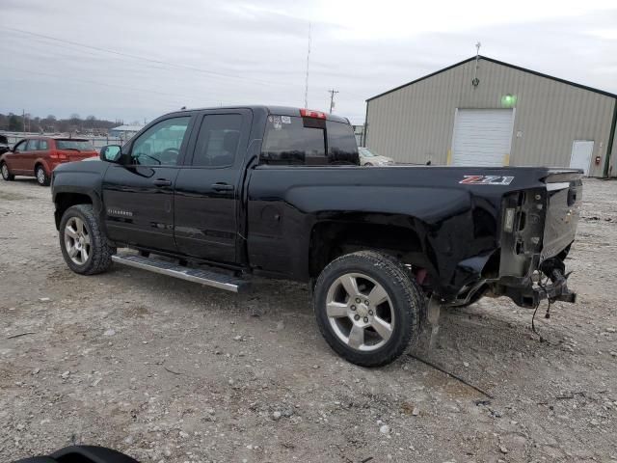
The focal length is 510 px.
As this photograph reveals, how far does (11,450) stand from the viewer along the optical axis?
8.69ft

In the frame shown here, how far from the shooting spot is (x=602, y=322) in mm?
4703

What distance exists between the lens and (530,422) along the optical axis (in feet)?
10.0

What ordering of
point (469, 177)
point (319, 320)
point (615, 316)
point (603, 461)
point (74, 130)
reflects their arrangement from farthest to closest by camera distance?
point (74, 130)
point (615, 316)
point (319, 320)
point (469, 177)
point (603, 461)

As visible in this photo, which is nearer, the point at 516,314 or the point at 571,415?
the point at 571,415

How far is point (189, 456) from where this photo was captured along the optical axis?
2656 millimetres

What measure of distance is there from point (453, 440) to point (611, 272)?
4.69m

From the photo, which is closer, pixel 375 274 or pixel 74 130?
pixel 375 274

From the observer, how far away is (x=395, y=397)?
3312 mm

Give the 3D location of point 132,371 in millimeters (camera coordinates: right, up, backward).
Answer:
(-1226, -977, -3541)

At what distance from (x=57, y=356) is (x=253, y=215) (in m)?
1.80

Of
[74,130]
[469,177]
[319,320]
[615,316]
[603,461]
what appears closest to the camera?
[603,461]

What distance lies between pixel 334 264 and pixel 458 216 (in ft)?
3.29

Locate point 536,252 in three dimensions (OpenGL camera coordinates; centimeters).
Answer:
(148, -13, -330)

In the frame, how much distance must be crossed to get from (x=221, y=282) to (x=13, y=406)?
1780 mm

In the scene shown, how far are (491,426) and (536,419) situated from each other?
1.06 feet

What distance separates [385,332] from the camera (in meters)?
3.54

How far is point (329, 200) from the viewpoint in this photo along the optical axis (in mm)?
3754

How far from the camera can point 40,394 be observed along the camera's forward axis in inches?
126

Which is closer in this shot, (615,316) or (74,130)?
(615,316)

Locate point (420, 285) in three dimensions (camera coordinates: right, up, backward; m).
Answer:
(0.82, -0.40, -3.70)

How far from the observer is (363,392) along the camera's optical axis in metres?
3.36

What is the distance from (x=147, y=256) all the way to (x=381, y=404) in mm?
3389
